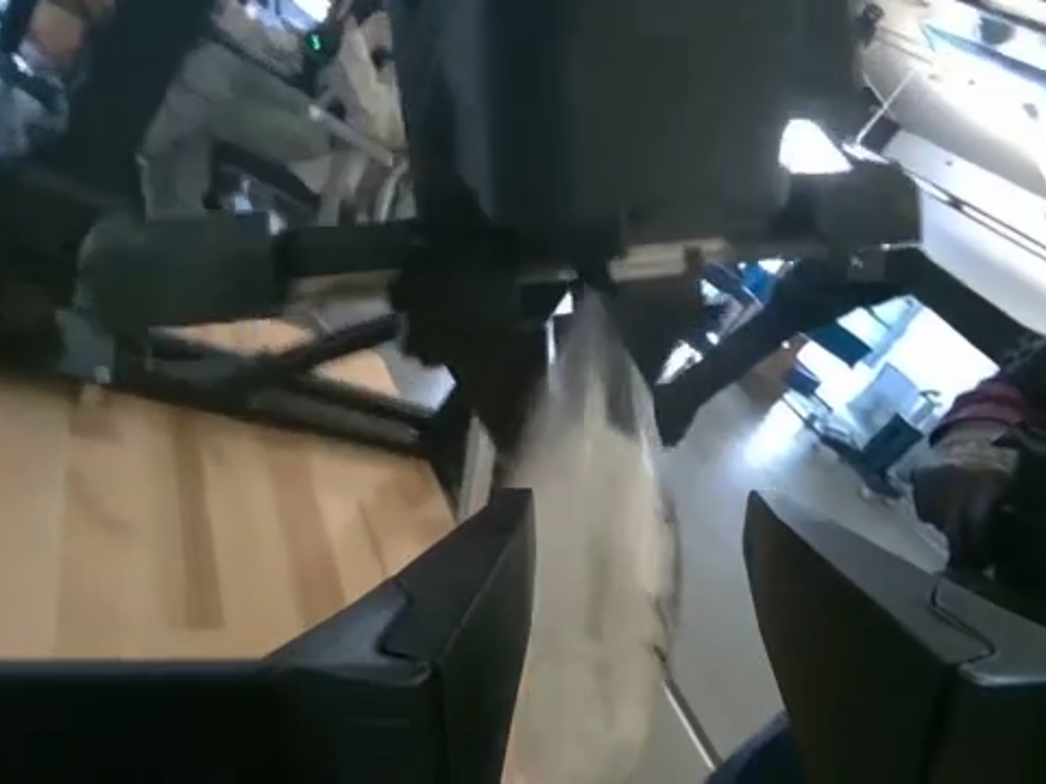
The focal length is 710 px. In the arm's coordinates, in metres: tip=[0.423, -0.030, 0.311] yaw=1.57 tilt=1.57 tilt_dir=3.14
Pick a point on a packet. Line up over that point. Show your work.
Packet: at (606, 491)
Spot straight below the gripper: below the picture
Offset right in the picture ~ 0.002 m
Offset up in the picture ~ 0.035 m
Picture right, in the arm's axes = (cos(yaw), sin(yaw)) = (cos(1.57), sin(1.57)) = (0.001, 1.000)
Picture up, in the arm's axes = (-sin(yaw), cos(yaw)) = (-1.000, 0.001)
Move = offset right * picture right + offset up * picture up = 0.002 * (0.001, 1.000) + 0.035 * (-1.000, 0.001) = (-0.035, 0.002) m
New position = tip + move = (0.423, -0.030) + (-0.035, 0.002) = (0.388, -0.028) m
Length of the move = sqrt((-0.035)**2 + 0.002**2) = 0.035 m
Lined up already (within 0.02 m)? 0.035 >= 0.02, so no
